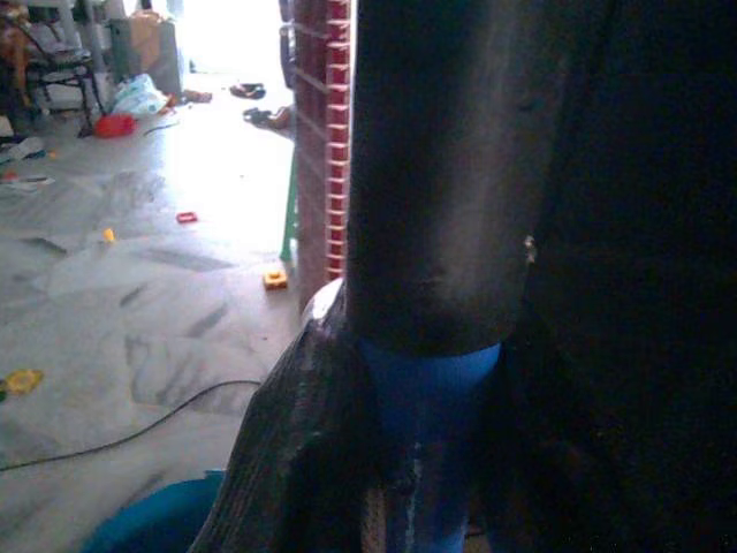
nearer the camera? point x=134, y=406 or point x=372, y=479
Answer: point x=372, y=479
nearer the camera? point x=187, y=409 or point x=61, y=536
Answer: point x=61, y=536
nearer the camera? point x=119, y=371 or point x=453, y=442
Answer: point x=453, y=442
